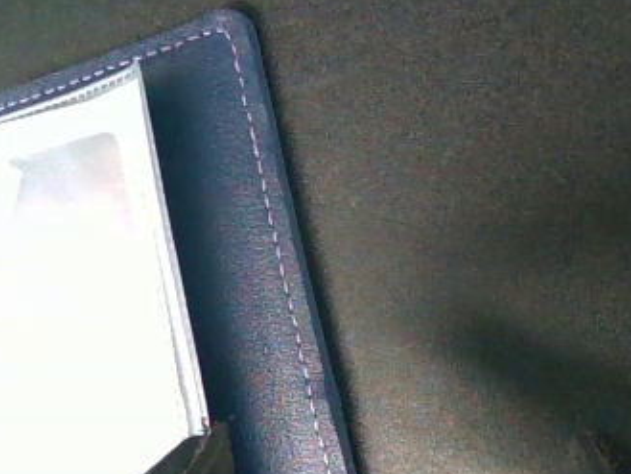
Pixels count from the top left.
**The surface at [91, 430] — depth in inches?**
Estimated at 5.5 inches.

**Work out how far the surface at [626, 350] is from the surface at [559, 258]. (in inches)**
It's about 0.7 inches.

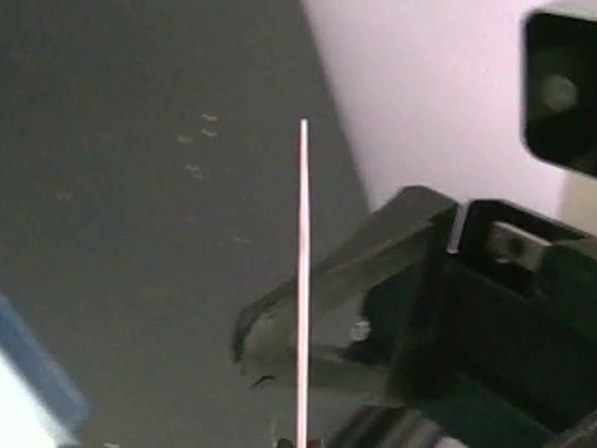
**The surface at [220, 335] — depth in inches?**
Estimated at 19.9 inches.

**Work out how far the surface at [29, 354] is from the surface at [220, 218]. (in inches)**
It's about 7.7 inches.

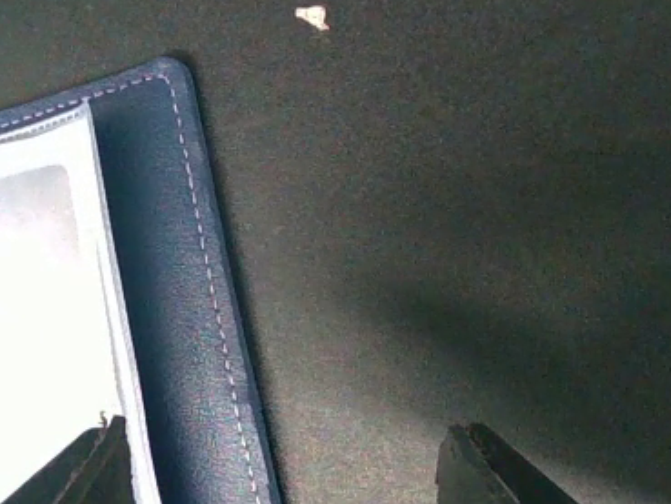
**The surface at [195, 77] — depth in inches?**
Estimated at 5.4 inches.

**Work out how far the surface at [575, 419] is from the surface at [31, 266]. (in inches)**
It's about 4.1 inches.

